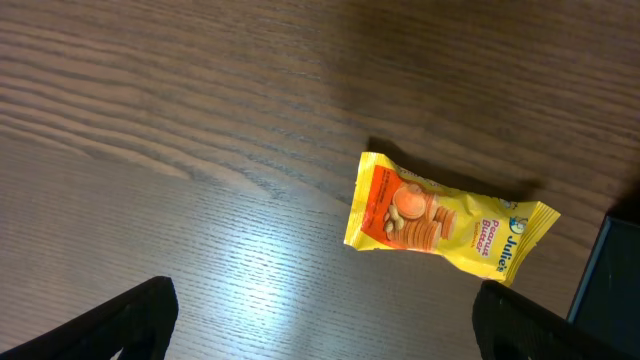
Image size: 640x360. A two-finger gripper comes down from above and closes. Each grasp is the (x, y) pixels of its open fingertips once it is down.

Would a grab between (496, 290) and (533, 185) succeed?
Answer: No

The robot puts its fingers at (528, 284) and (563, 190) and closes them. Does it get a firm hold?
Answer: No

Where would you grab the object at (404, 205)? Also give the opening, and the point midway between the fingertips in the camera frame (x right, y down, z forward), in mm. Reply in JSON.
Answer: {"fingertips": [[431, 267], [455, 171]], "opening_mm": 69, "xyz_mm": [82, 27, 218]}

